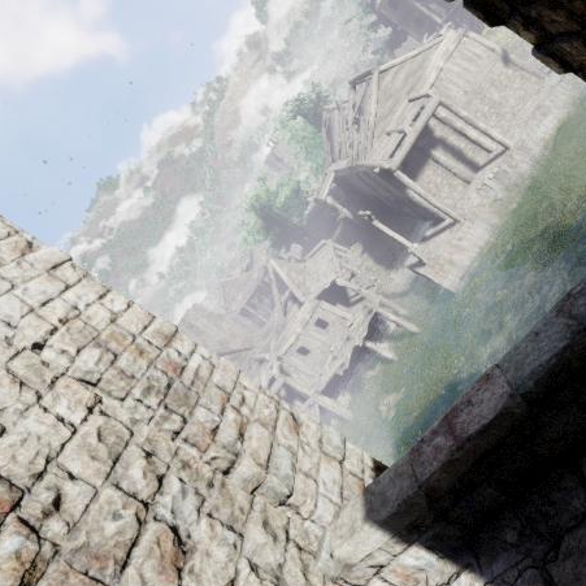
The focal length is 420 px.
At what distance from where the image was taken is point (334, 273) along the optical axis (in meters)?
27.2

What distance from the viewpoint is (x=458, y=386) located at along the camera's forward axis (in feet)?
61.8

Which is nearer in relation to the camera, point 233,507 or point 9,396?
point 9,396

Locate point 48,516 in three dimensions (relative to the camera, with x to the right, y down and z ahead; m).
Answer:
(-1.92, 1.72, 3.33)

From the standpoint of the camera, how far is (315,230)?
55997 millimetres

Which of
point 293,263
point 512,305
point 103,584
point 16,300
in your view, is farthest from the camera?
point 293,263

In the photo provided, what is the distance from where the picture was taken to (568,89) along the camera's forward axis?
21342mm

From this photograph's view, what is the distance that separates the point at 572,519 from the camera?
3.46 metres

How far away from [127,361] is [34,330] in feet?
3.24

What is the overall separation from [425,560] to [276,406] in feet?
7.22

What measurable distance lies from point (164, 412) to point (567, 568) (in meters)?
3.53

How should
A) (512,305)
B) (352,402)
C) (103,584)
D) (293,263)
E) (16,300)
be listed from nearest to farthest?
(103,584) → (16,300) → (512,305) → (352,402) → (293,263)

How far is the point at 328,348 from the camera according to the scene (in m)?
28.5

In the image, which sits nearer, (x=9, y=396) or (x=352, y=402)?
(x=9, y=396)

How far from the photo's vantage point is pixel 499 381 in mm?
3744

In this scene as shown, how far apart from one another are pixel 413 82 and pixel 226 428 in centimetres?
2478

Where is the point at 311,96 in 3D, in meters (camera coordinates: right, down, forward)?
(1.76, -19.86, 40.18)

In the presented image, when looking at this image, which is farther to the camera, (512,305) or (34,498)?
(512,305)

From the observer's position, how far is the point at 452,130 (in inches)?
954

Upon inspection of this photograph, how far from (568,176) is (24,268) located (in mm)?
21632

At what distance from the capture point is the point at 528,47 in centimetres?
2782

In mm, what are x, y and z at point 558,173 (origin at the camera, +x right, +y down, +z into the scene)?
(12303, -5679, 19731)

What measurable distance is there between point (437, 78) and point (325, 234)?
3176 cm
